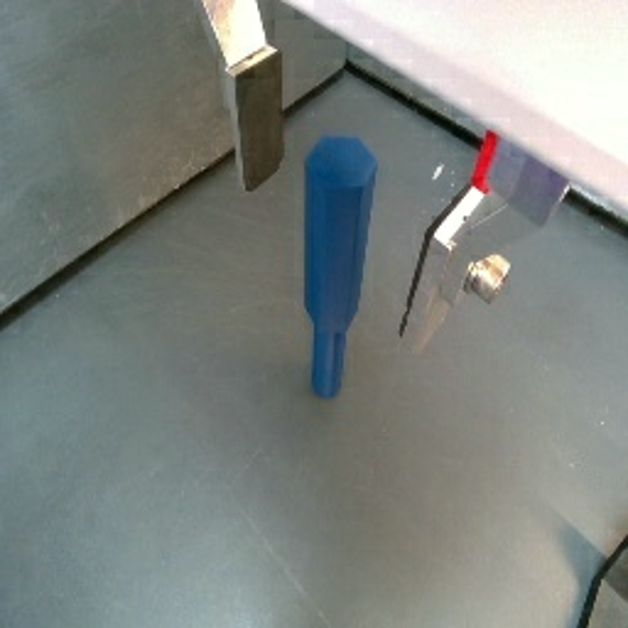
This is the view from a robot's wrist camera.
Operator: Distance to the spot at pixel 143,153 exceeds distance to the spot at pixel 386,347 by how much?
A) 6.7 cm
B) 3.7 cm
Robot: B
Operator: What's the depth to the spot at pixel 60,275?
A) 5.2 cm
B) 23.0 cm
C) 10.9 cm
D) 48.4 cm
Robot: B
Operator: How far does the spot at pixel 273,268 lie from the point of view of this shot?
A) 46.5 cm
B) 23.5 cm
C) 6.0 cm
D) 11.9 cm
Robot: B
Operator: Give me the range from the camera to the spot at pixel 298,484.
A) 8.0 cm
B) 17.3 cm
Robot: B
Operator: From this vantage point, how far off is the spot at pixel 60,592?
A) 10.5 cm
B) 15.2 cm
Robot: B
